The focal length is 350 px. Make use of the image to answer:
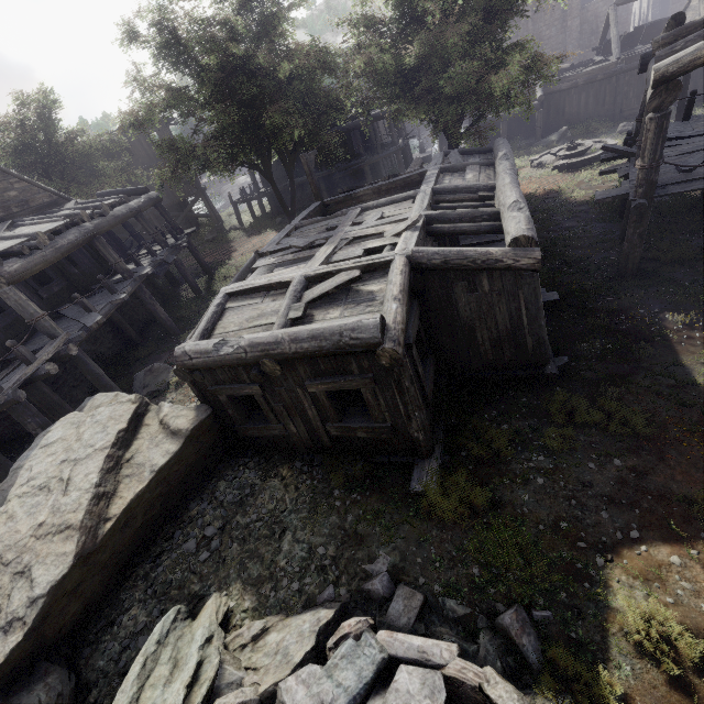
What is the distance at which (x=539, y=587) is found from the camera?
15.5 ft

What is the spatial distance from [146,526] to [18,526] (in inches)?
76.1

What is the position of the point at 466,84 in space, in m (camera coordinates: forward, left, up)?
(11.68, -3.81, 8.89)

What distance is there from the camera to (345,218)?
1047 centimetres

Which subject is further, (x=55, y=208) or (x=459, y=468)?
(x=55, y=208)

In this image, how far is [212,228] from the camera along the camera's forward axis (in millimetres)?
31266

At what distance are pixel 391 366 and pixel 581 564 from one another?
3.78m

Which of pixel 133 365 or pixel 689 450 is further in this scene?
pixel 133 365

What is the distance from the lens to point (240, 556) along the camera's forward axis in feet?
20.8

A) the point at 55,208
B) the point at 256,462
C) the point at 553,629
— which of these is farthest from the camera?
the point at 55,208

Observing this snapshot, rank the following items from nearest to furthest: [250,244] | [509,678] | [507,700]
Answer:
[507,700] → [509,678] → [250,244]

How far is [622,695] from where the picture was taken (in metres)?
3.79

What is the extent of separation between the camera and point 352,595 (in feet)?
17.4

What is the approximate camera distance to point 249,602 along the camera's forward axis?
222 inches

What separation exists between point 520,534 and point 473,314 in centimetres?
404

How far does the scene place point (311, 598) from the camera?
5.42 meters

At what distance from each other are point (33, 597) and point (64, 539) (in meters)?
0.76

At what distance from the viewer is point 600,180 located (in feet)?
53.6

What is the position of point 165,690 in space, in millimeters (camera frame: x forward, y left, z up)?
(4516, 2392, -4339)

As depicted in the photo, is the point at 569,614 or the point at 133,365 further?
the point at 133,365

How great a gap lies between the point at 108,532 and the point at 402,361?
558 cm

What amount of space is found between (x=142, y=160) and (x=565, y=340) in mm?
33044

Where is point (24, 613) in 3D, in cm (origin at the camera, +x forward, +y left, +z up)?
(480, 447, -357)
